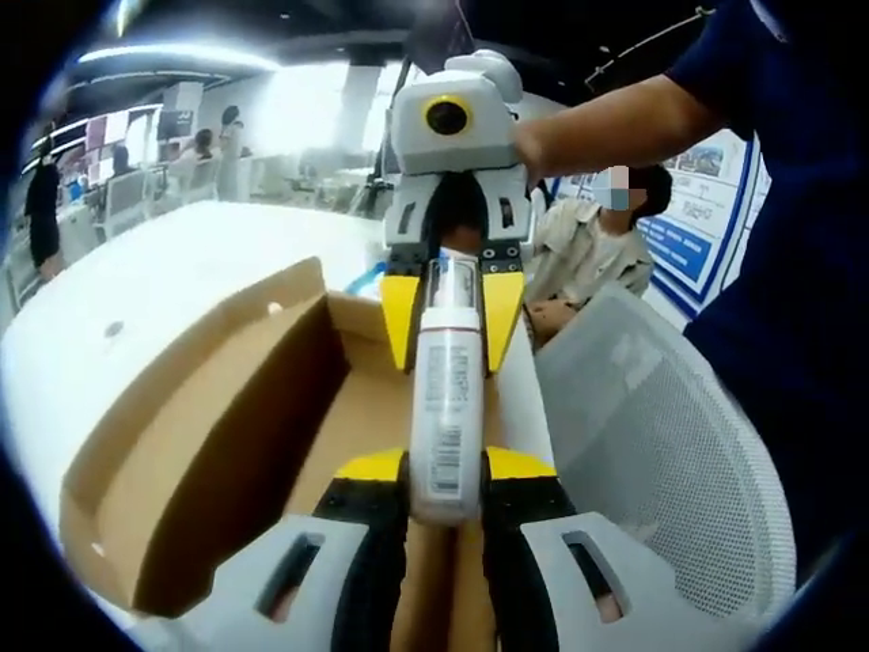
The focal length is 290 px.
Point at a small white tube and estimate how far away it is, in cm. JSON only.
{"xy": [448, 376], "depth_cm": 11.5}
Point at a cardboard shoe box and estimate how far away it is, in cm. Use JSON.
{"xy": [231, 435], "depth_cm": 12.1}
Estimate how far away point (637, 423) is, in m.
0.23
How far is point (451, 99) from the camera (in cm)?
11.9
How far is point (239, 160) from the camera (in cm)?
265.4
